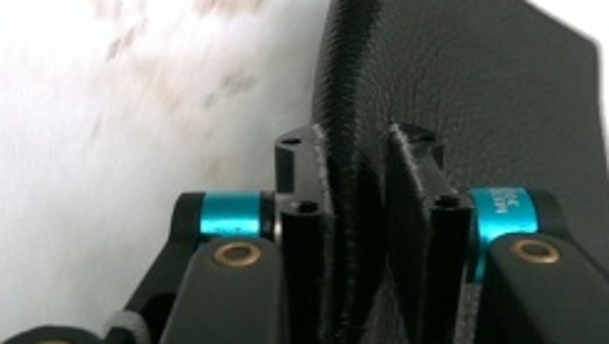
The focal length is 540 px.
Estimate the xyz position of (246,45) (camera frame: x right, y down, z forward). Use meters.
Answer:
(-0.017, -0.036, 0.158)

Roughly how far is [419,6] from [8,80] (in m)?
0.109

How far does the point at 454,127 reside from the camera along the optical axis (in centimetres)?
14.3

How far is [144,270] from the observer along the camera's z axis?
118 millimetres

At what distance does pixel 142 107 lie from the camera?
138mm

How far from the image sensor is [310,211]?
0.087 metres

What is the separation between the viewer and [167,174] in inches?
5.15

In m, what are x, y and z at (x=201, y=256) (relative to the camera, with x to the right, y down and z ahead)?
(-0.014, 0.012, 0.074)

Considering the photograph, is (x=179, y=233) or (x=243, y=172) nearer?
(x=179, y=233)

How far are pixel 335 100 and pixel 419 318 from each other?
52mm

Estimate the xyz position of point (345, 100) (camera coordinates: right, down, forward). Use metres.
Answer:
(0.009, -0.016, 0.118)

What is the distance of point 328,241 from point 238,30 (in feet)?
0.307

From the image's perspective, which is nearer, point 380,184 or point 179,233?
point 179,233

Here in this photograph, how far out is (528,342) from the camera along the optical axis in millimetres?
62

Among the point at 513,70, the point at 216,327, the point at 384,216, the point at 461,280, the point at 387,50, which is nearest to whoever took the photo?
the point at 216,327

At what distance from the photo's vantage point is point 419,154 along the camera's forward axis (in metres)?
0.100

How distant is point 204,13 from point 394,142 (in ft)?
0.266

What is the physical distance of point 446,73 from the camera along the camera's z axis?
15.1cm

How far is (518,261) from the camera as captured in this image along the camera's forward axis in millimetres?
72

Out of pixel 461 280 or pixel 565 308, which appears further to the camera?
pixel 461 280

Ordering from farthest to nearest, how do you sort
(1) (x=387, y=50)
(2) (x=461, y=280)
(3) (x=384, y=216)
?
(1) (x=387, y=50) → (3) (x=384, y=216) → (2) (x=461, y=280)

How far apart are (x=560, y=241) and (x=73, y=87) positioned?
0.115 metres

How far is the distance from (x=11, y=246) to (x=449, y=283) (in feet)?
0.292
